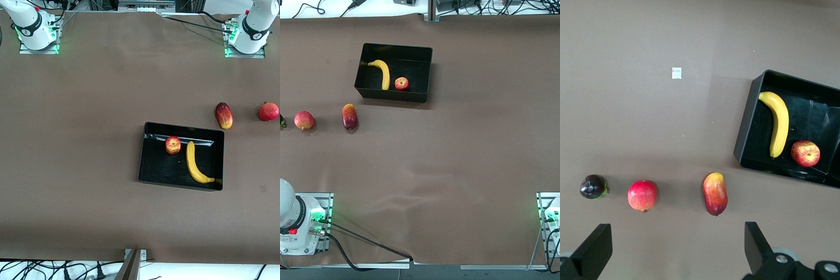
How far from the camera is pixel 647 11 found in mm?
568

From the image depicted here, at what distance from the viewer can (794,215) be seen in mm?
702

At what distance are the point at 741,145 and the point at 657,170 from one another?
24.2 cm

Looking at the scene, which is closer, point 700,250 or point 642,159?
point 642,159

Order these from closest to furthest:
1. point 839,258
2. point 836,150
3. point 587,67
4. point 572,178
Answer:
point 587,67, point 572,178, point 836,150, point 839,258

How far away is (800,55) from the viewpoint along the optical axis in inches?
24.81

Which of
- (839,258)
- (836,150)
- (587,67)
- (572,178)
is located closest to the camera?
(587,67)

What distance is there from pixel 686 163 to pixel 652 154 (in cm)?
9.8

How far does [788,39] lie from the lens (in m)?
0.620

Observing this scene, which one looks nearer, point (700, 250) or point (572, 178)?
point (572, 178)

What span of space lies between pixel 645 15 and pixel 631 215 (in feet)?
1.769

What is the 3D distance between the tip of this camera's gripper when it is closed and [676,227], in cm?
54.0

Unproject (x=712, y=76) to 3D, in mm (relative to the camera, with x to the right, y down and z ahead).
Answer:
(32, -170, 611)

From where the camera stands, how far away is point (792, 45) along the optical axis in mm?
624

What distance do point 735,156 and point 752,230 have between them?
487 millimetres

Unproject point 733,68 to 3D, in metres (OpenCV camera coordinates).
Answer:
(0.088, -0.193, 0.614)

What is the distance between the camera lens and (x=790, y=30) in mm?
617

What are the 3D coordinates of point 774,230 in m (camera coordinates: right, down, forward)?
(0.231, 0.281, 0.703)

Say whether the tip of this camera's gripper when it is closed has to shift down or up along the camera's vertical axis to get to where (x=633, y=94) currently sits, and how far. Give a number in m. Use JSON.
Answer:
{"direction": "up", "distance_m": 0.183}

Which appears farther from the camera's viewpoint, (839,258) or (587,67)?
(839,258)

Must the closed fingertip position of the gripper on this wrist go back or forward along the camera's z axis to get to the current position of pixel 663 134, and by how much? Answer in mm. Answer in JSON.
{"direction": "forward", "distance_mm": 456}

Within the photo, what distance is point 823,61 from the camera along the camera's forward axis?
0.640m

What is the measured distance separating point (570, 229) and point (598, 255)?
24.41 inches

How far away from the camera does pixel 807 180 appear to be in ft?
1.979

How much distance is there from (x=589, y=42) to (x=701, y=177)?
0.463 metres

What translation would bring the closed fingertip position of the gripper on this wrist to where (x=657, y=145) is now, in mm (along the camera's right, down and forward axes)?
(-102, -49, 458)

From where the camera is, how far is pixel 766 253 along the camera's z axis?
11.4cm
